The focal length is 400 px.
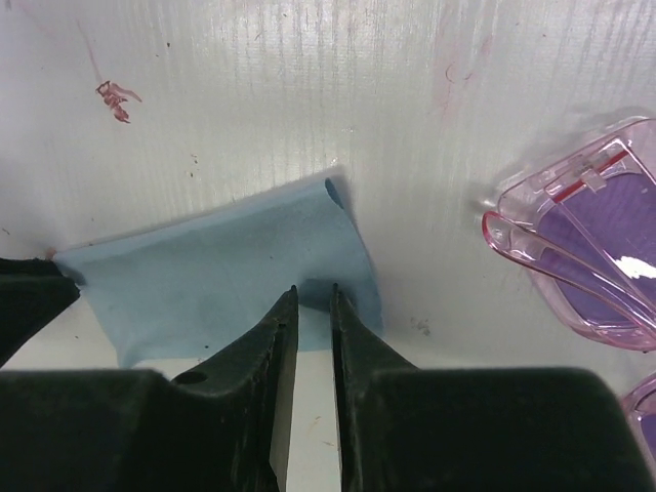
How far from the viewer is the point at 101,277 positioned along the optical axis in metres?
0.185

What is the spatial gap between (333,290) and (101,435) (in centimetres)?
11.6

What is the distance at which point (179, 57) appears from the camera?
0.131 m

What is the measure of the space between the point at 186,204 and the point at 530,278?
0.410ft

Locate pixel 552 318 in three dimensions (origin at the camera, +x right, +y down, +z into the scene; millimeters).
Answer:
(72, 23, 130)

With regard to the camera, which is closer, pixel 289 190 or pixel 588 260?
pixel 588 260

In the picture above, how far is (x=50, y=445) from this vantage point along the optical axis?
0.100ft

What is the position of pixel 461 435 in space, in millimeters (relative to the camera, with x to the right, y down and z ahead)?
(10, 14, 31)

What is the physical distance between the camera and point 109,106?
5.76 inches

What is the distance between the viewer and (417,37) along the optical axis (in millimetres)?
109

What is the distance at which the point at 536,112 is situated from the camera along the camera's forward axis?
10.8cm

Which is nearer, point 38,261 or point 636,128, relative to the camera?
point 636,128

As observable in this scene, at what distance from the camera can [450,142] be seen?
117mm

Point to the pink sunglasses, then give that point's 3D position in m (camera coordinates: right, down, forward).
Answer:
(579, 252), at (0.074, 0.001, 0.118)

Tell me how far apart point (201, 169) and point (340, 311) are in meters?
0.073

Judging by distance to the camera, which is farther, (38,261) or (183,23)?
(38,261)

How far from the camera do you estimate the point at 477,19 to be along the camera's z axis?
10.3 cm

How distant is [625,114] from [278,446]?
118mm
